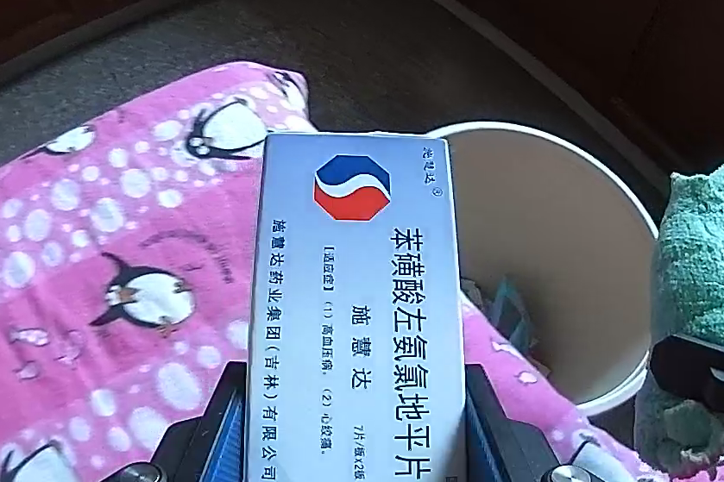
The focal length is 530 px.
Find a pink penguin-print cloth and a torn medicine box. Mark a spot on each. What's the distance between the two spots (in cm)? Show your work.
Pink penguin-print cloth: pixel (22, 341), depth ~ 23.0 cm
Torn medicine box: pixel (358, 391), depth ~ 10.5 cm
Difference in the image plane ~ 17.0 cm
Depth difference = 23.0 - 10.5 = 12.5 cm
Distance = sqrt(difference in the image plane**2 + depth difference**2) = sqrt(17.0**2 + 12.5**2) = 21.1 cm
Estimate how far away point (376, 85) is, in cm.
113.8
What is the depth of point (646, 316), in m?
0.40
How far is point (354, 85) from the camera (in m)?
1.13
